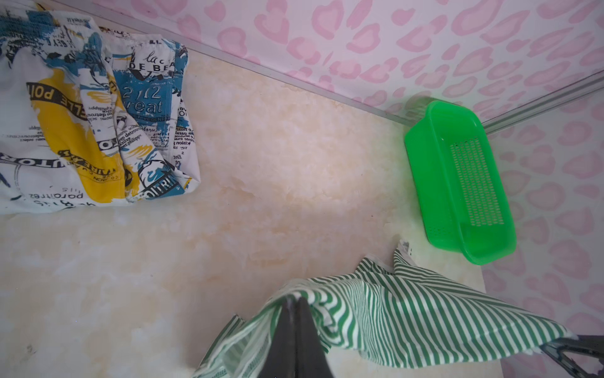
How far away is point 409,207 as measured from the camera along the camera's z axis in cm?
54.5

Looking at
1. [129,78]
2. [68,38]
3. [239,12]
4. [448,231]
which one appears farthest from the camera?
[448,231]

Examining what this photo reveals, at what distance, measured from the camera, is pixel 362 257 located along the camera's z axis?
1.453 ft

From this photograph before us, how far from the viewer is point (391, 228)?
19.67 inches

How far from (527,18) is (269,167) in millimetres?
534

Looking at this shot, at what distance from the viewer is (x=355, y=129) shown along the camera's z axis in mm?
519

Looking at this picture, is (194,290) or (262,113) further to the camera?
(262,113)

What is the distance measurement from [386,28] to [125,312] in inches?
23.02

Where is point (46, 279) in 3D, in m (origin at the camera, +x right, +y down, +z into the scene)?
(-0.284, 0.097, 0.240)

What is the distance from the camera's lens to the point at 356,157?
0.501 metres

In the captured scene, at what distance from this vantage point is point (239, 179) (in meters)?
0.365

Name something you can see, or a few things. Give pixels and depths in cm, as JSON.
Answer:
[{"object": "bright green perforated basket", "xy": [457, 183], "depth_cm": 65.2}]

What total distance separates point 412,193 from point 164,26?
0.643m

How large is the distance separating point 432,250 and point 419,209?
10.3 cm

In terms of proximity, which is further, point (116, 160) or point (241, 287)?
point (241, 287)

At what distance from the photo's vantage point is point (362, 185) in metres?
0.489

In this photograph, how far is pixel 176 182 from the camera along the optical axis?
0.919ft

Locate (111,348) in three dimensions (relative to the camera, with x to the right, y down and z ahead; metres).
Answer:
(-0.219, 0.177, 0.250)
